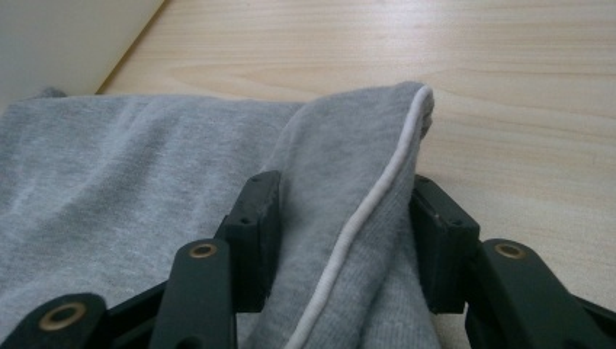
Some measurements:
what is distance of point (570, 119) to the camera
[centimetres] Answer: 12.9
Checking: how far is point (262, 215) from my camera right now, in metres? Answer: 0.079
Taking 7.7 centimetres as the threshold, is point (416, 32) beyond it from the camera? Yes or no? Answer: Yes
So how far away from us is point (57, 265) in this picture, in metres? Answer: 0.118
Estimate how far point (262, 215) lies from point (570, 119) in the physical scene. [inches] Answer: 5.3
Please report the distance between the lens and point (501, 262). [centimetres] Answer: 6.5
